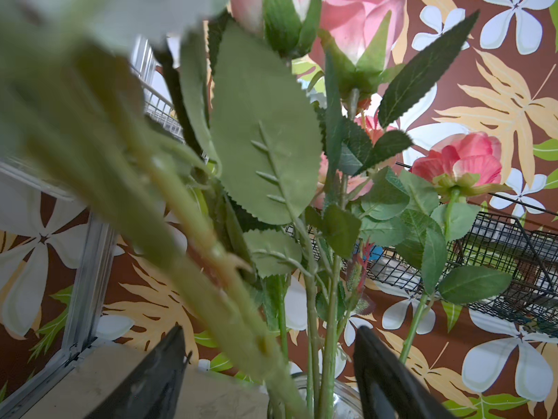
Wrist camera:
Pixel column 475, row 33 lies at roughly 16.1 in from the camera.
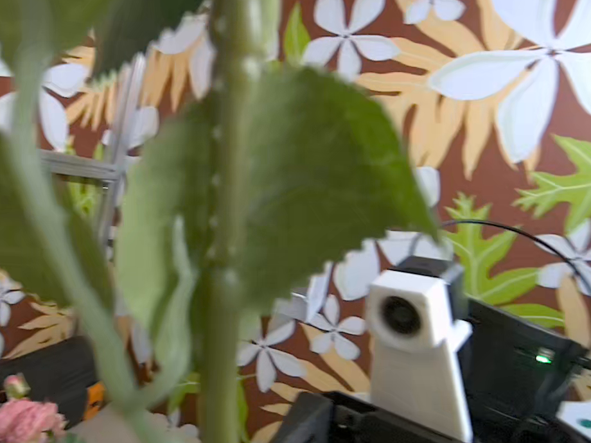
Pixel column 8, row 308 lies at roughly 25.5 in from the camera.
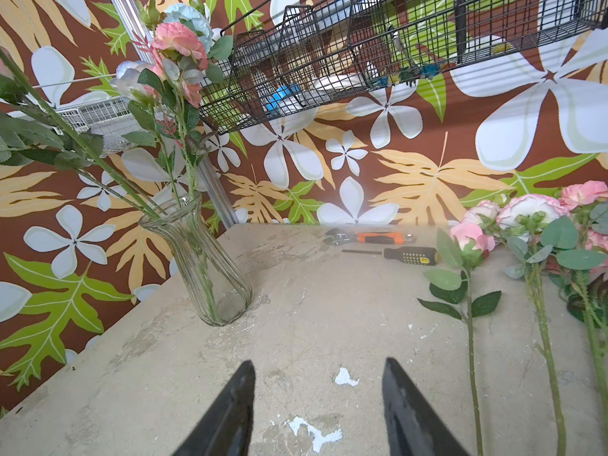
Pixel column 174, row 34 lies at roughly 14.3 in from the camera.
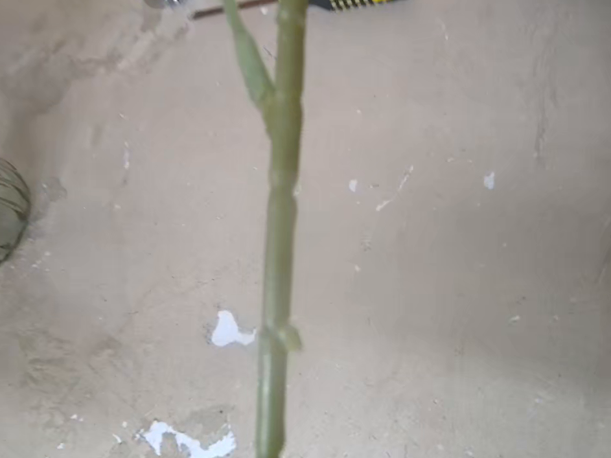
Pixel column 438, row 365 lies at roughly 8.4 in from the camera.
